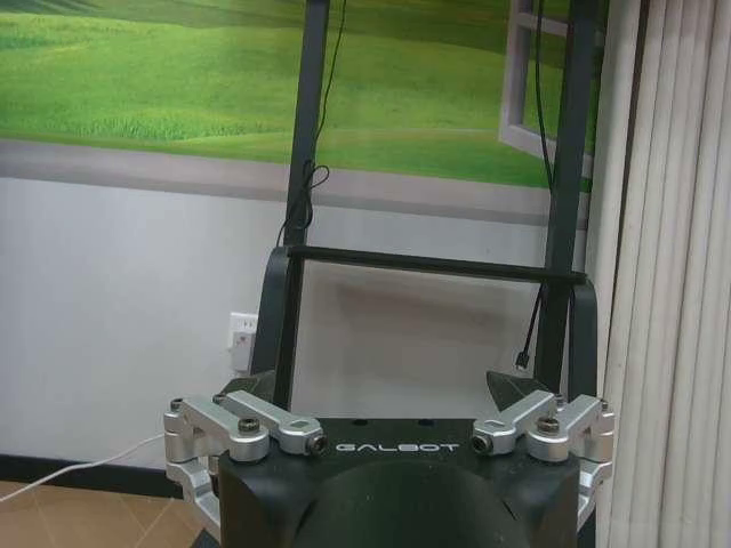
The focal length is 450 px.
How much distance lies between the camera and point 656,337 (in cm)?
85.9

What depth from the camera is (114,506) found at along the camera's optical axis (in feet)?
3.153

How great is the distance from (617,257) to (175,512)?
1.067m

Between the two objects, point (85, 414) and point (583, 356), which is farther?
point (85, 414)

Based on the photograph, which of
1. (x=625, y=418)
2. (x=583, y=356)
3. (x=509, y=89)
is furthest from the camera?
(x=509, y=89)

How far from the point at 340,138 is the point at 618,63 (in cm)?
58.5

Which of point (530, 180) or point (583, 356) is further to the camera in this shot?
point (530, 180)

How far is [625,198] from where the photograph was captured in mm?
877

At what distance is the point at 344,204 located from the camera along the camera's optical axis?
3.303 ft

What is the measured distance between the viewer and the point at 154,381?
1.014 metres

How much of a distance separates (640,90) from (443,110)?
0.386 meters

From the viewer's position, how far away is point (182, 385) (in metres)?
1.013

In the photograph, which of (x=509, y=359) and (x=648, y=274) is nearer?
(x=648, y=274)

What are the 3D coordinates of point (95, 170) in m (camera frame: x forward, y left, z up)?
(1.006, 0.598, 0.243)

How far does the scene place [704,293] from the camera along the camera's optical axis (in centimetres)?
85.7

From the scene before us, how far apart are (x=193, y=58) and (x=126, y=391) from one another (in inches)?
30.33

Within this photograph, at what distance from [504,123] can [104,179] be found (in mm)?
912

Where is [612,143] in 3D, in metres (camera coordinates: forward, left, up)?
(0.879, -0.504, 0.267)

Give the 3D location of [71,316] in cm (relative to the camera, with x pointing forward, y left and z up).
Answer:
(101.3, 65.6, -9.0)

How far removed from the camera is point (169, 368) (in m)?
1.013

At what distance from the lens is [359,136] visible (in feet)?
3.288

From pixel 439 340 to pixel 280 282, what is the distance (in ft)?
1.389

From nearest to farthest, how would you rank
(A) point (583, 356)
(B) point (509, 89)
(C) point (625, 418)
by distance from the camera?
(A) point (583, 356)
(C) point (625, 418)
(B) point (509, 89)
